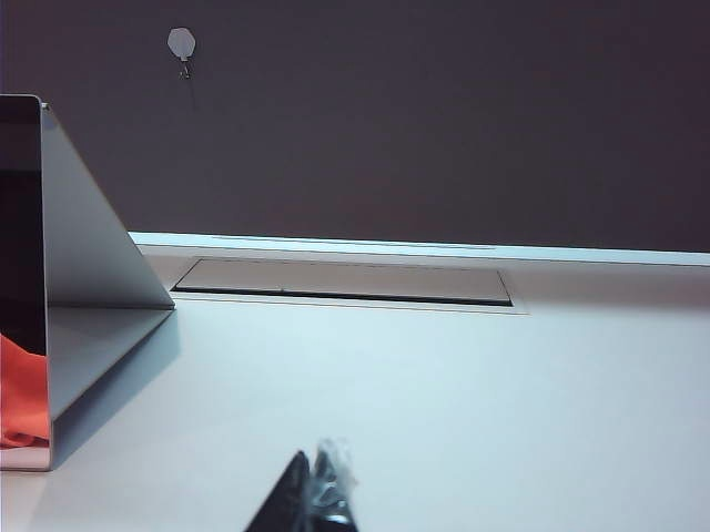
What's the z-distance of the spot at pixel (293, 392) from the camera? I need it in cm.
About 40 cm.
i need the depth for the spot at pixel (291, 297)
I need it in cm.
Maybe 55 cm.
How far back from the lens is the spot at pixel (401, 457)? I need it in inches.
About 13 in from the camera.
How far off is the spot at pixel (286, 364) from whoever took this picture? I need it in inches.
About 17 in.
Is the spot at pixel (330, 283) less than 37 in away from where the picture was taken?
yes
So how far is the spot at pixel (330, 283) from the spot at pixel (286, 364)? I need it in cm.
~16 cm
